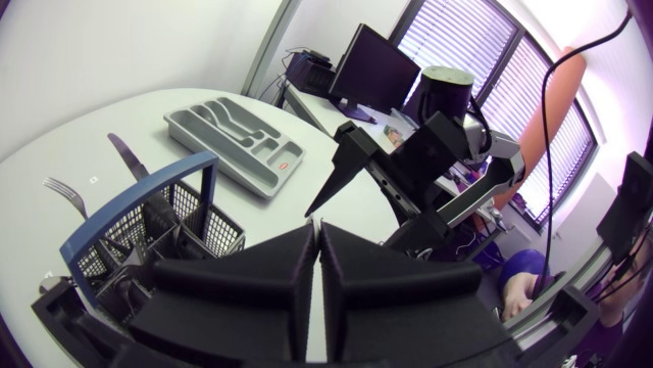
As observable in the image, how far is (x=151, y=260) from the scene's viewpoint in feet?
0.690

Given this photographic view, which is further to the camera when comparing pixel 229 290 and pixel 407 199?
pixel 407 199

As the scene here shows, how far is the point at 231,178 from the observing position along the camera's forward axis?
0.532m

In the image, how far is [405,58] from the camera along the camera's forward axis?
1.352 metres

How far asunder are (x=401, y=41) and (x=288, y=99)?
1476mm

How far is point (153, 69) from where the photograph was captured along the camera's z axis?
612mm

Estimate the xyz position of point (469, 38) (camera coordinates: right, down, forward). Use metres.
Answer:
(1.633, -1.370, 1.788)

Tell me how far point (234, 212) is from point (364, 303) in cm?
46.6

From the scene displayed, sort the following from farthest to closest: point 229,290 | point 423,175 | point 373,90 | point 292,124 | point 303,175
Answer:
point 373,90, point 292,124, point 303,175, point 423,175, point 229,290

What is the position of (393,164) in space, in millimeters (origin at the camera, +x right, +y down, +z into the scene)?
(74, -3, 215)

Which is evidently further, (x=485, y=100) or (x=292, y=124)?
(x=485, y=100)

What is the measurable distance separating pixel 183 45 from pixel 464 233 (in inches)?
78.27

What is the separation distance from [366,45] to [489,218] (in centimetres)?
144.2

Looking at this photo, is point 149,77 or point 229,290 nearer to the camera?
point 229,290

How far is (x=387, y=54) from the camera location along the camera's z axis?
125.9 cm

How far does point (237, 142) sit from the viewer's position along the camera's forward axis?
0.576 metres

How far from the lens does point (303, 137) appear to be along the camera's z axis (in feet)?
2.926

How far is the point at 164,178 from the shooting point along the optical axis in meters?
0.177

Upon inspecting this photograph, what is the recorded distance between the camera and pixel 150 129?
51.0cm

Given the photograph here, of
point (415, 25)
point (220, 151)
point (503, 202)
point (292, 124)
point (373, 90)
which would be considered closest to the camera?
point (220, 151)

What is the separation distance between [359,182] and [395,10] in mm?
1864

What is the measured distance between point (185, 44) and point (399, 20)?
6.646 feet

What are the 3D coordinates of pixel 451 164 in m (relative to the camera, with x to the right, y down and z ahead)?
(0.115, -0.002, 0.174)
